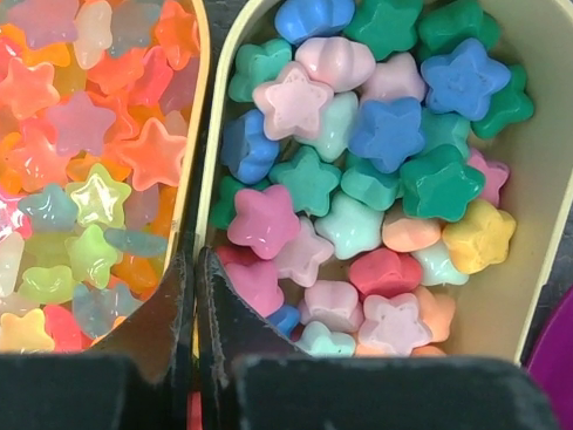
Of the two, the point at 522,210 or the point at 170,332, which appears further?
the point at 522,210

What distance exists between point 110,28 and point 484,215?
0.126 m

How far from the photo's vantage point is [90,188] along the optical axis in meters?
0.153

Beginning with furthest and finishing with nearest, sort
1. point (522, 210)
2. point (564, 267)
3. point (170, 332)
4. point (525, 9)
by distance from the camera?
1. point (564, 267)
2. point (522, 210)
3. point (525, 9)
4. point (170, 332)

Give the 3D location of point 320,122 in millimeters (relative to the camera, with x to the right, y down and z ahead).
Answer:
(9, -27, 151)

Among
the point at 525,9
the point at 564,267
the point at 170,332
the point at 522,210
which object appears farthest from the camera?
the point at 564,267

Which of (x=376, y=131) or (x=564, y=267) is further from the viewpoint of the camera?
(x=564, y=267)

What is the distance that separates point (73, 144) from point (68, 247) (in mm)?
34

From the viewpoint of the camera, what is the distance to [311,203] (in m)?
0.161

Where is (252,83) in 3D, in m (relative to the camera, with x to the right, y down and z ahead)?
(-0.010, -0.039, 0.150)

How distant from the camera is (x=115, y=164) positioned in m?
0.153

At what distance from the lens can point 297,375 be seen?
0.034 meters

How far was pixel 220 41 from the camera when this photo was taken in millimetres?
172

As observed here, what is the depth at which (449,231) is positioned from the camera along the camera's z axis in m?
0.166

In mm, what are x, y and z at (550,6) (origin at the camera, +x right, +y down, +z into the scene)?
(66, -53, 139)

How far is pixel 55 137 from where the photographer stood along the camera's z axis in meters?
0.150

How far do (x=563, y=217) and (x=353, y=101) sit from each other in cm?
6.6

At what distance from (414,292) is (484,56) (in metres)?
0.077

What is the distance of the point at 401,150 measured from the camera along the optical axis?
0.155m

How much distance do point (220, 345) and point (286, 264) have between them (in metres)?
0.085

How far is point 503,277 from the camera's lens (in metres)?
0.172

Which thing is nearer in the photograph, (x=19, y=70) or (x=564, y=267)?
(x=19, y=70)

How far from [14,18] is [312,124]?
3.72 inches
